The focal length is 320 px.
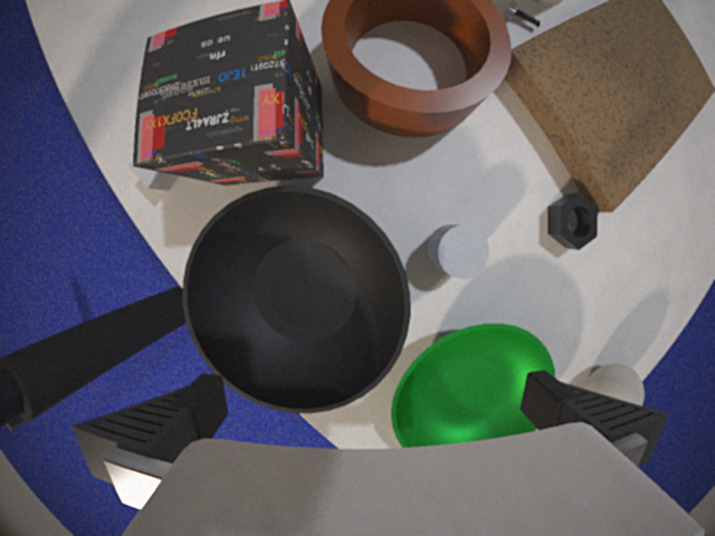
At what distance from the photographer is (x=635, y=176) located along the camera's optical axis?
0.15 meters

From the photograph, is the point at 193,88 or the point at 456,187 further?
the point at 456,187

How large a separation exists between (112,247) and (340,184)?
4.567 feet

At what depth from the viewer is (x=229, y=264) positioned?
180 millimetres

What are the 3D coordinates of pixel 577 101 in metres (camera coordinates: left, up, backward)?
(-0.136, 0.104, -0.149)

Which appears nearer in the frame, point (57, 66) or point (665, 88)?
point (665, 88)

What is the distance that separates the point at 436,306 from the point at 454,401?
0.231 ft

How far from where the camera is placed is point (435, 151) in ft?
0.60

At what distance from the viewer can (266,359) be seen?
188 millimetres

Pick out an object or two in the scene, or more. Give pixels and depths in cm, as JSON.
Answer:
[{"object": "nut", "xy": [582, 217], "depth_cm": 17.8}, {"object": "box", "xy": [231, 99], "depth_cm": 9.5}, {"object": "cap", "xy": [458, 250], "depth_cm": 16.2}, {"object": "ball", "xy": [617, 383], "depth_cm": 16.2}, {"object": "bowl", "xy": [296, 299], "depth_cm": 19.6}, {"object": "bolt", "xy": [520, 13], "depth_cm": 15.7}]

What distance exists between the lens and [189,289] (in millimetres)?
156

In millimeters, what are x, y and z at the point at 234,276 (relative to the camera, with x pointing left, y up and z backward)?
(75, -5, -185)

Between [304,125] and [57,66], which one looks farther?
[57,66]

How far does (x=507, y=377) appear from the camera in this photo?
199 millimetres

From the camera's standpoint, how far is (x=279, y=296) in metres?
0.20

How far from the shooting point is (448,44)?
0.564ft

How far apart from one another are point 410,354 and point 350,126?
14.9 cm

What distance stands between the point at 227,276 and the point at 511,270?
17.7cm
